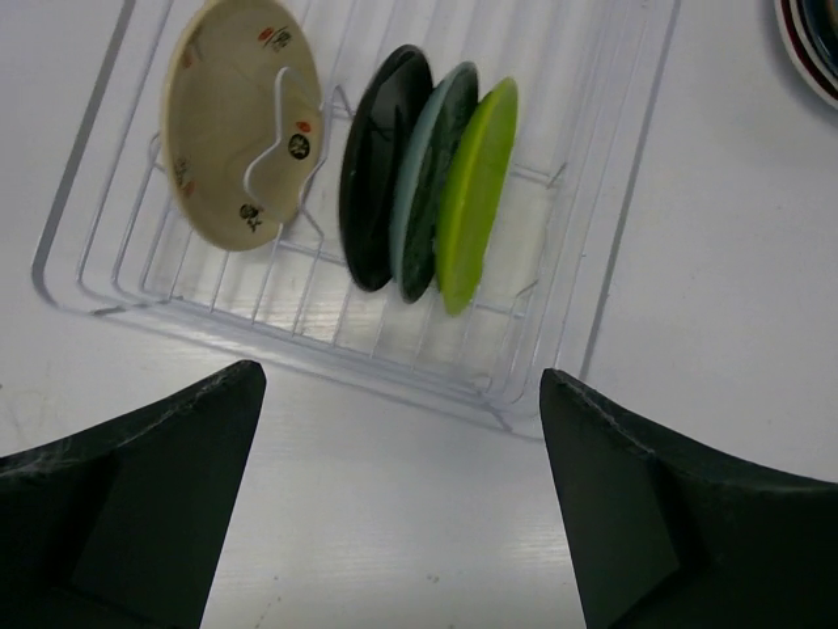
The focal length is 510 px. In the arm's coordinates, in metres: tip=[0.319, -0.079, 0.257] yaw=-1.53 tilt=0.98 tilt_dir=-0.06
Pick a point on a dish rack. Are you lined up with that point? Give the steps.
Dish rack: at (555, 262)
Where the gripper would land, going straight down: (369, 370)
Gap right in the image ≈ 0.146 m
Gap up in the image ≈ 0.086 m
Image right, in the arm's axes = (cos(yaw), sin(yaw)) = (cos(-1.53), sin(-1.53)) = (0.041, -0.999)
Image up, in the arm's axes = (-sin(yaw), cos(yaw)) = (0.999, 0.041)
Move = gap right × image right + gap up × image up = 0.146 × (0.041, -0.999) + 0.086 × (0.999, 0.041) = (0.092, -0.142) m
Target = tip + move = (0.319, -0.079) + (0.092, -0.142) = (0.411, -0.221) m
Distance to move = √(0.092² + (-0.142)²) = 0.169 m
Lined up (within 0.02 m)? 0.169 ≥ 0.02, so no
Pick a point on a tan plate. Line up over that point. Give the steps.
Tan plate: at (242, 125)
Where the gripper would land, going straight down: (369, 370)
Gap right in the image ≈ -0.084 m
Gap up in the image ≈ 0.154 m
Image right, in the arm's axes = (cos(yaw), sin(yaw)) = (cos(-1.53), sin(-1.53)) = (0.041, -0.999)
Image up, in the arm's axes = (-sin(yaw), cos(yaw)) = (0.999, 0.041)
Move = gap right × image right + gap up × image up = -0.084 × (0.041, -0.999) + 0.154 × (0.999, 0.041) = (0.150, 0.090) m
Target = tip + move = (0.319, -0.079) + (0.150, 0.090) = (0.469, 0.011) m
Distance to move = √(0.150² + 0.090²) = 0.175 m
Lined up already (within 0.02 m)? 0.175 ≥ 0.02, so no
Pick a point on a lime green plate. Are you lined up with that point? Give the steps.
Lime green plate: at (474, 190)
Where the gripper would land, going straight down: (369, 370)
Gap right in the image ≈ 0.050 m
Gap up in the image ≈ 0.098 m
Image right, in the arm's axes = (cos(yaw), sin(yaw)) = (cos(-1.53), sin(-1.53)) = (0.041, -0.999)
Image up, in the arm's axes = (-sin(yaw), cos(yaw)) = (0.999, 0.041)
Move = gap right × image right + gap up × image up = 0.050 × (0.041, -0.999) + 0.098 × (0.999, 0.041) = (0.100, -0.046) m
Target = tip + move = (0.319, -0.079) + (0.100, -0.046) = (0.419, -0.125) m
Distance to move = √(0.100² + (-0.046)²) = 0.110 m
Lined up (within 0.02 m)? 0.110 ≥ 0.02, so no
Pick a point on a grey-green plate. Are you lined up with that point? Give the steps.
Grey-green plate: at (426, 184)
Where the gripper would land, going straight down: (369, 370)
Gap right in the image ≈ 0.023 m
Gap up in the image ≈ 0.098 m
Image right, in the arm's axes = (cos(yaw), sin(yaw)) = (cos(-1.53), sin(-1.53)) = (0.041, -0.999)
Image up, in the arm's axes = (-sin(yaw), cos(yaw)) = (0.999, 0.041)
Move = gap right × image right + gap up × image up = 0.023 × (0.041, -0.999) + 0.098 × (0.999, 0.041) = (0.099, -0.019) m
Target = tip + move = (0.319, -0.079) + (0.099, -0.019) = (0.418, -0.098) m
Distance to move = √(0.099² + (-0.019)²) = 0.101 m
Lined up (within 0.02 m)? 0.101 ≥ 0.02, so no
